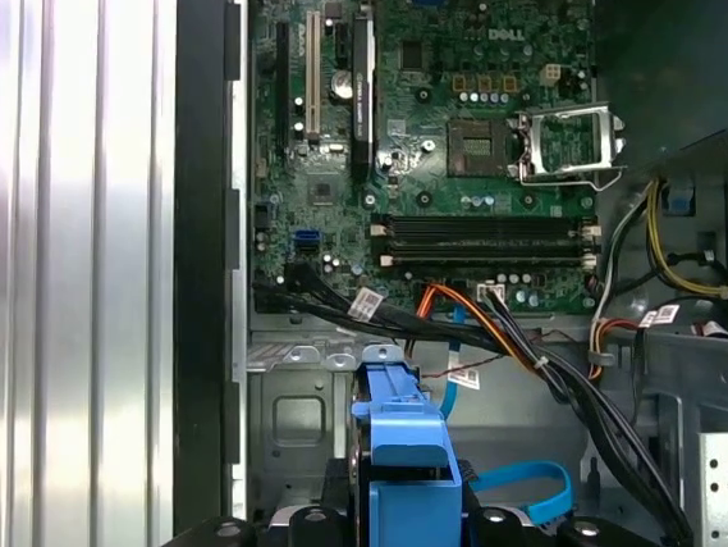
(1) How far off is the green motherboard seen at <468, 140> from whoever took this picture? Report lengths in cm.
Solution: 36
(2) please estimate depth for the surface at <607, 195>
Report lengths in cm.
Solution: 38
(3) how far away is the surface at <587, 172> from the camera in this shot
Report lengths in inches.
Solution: 14
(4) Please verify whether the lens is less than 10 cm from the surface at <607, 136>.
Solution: nope
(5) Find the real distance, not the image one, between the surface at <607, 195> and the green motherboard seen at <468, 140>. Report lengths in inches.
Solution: 4
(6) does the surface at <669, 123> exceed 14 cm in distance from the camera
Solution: yep
